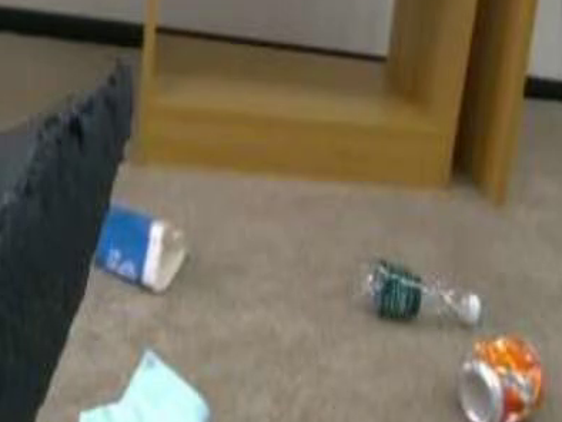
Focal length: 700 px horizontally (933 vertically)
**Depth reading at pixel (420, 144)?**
approx. 1.28m

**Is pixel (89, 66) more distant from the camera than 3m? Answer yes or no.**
no

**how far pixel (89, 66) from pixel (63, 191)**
approx. 1.56m

